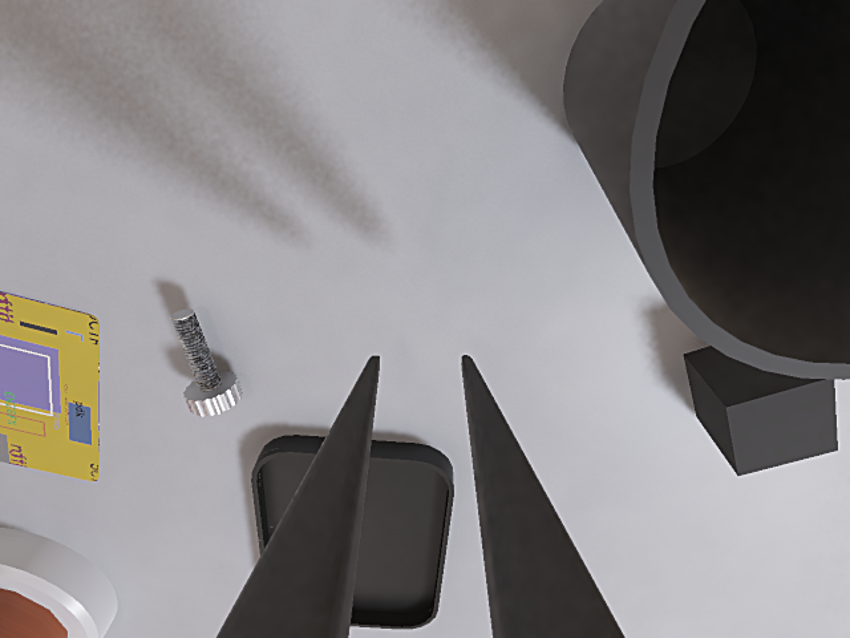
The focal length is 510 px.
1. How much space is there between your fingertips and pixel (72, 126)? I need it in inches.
around 5.0 inches
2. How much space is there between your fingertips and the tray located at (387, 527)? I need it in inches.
around 4.6 inches
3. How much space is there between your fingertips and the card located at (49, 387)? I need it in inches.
around 6.1 inches
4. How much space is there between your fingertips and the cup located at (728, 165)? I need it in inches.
around 3.9 inches
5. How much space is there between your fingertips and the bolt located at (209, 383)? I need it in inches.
around 3.3 inches
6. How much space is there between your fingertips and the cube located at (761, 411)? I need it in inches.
around 4.3 inches
